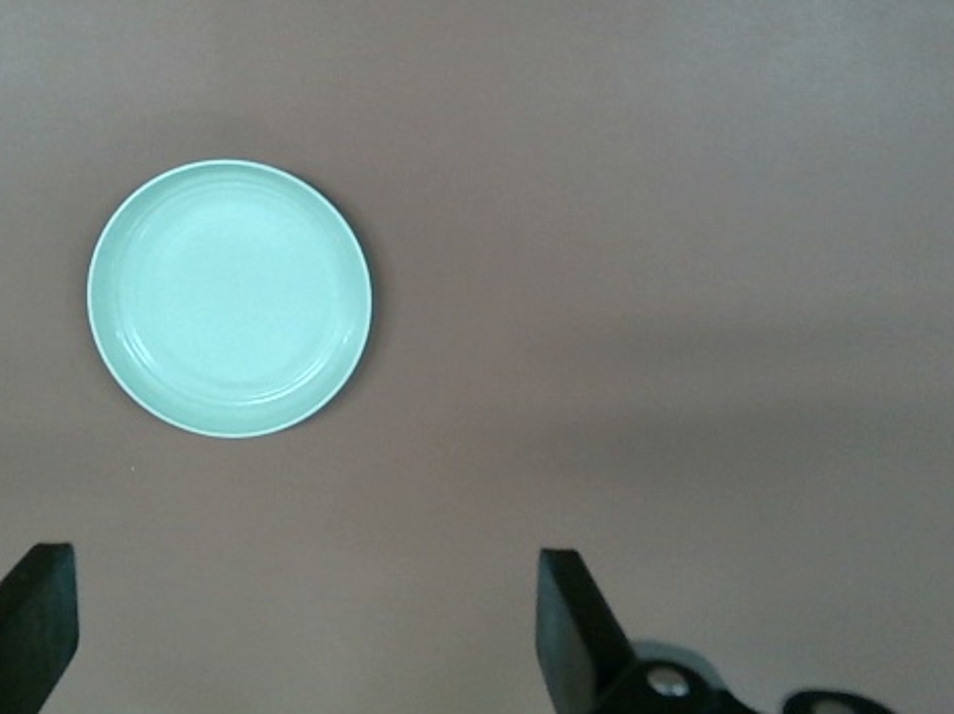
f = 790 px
how far do my fingers have to go to hit the mint-green plate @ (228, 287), each way
(in mm)

left 85; up 8; forward 409

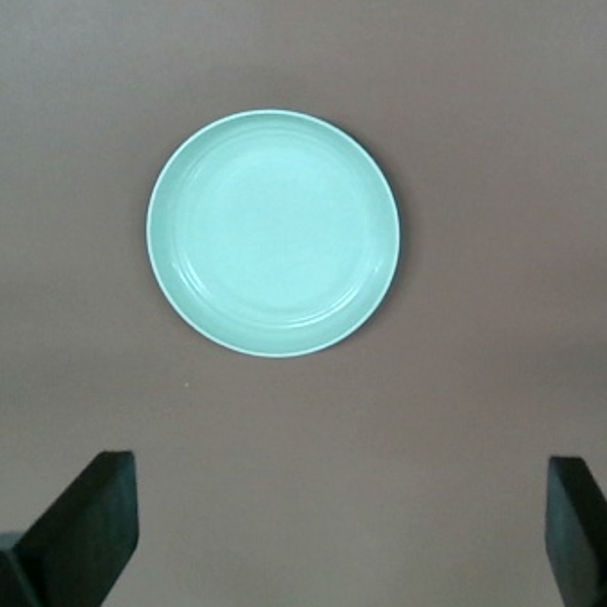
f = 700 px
how far do my fingers have to go to hit the mint-green plate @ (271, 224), each way
(in mm)

left 85; up 7; forward 409

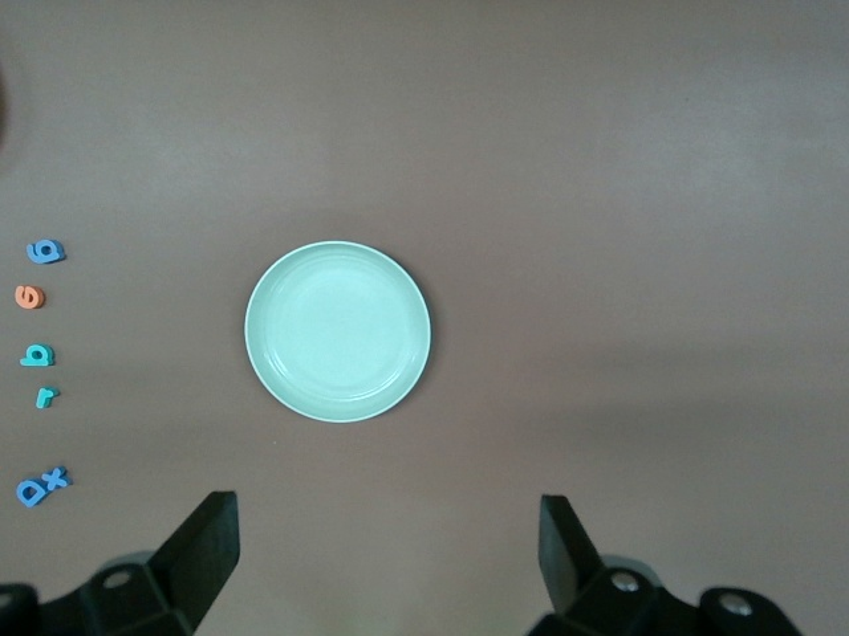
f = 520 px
how far do my fingers have to go to hit the mint-green plate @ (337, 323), each way
(in mm)

left 85; up 8; forward 409

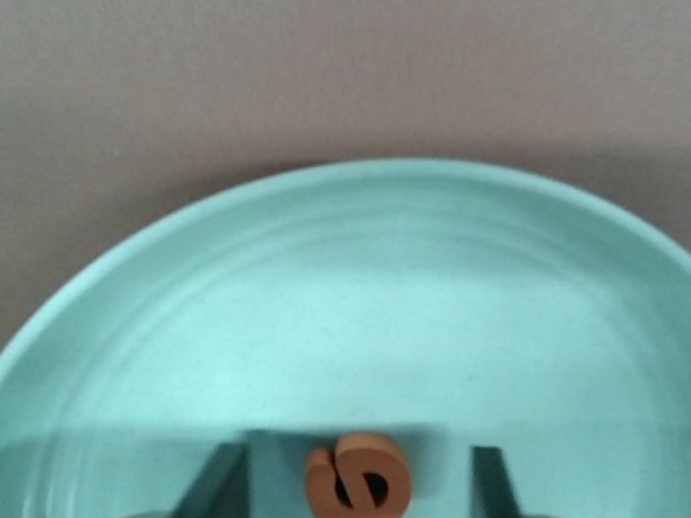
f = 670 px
how far do my fingers have to go to hit the mint-green plate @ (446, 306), each way
(in mm)

right 20; up 44; back 1

